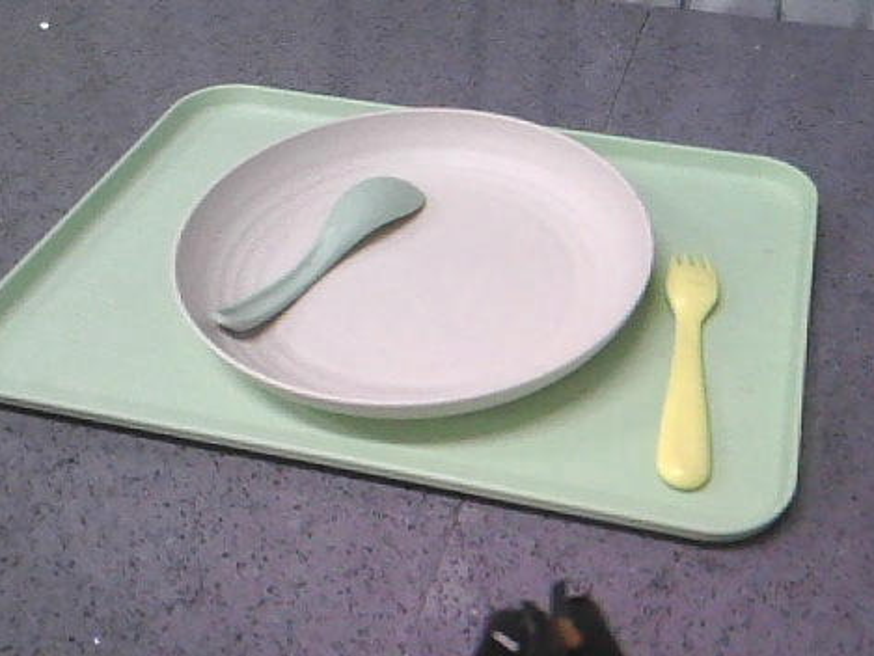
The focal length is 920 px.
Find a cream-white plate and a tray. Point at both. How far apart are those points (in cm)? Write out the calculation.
Cream-white plate: pixel (491, 293), depth: about 45.4 cm
Tray: pixel (81, 334), depth: about 43.3 cm
Offset in the image plane: about 19.2 cm
Depth offset = 45.4 - 43.3 = 2.1 cm
Distance = sqrt(offset in the image plane^2 + depth offset^2) = sqrt(19.2^2 + 2.1^2) = 19.3 cm
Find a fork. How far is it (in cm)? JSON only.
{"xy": [686, 442], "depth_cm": 38.2}
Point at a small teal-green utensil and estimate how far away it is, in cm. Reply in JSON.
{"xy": [375, 204], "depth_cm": 47.4}
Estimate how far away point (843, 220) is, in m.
0.499
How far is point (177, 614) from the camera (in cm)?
33.9
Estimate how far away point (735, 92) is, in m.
0.589
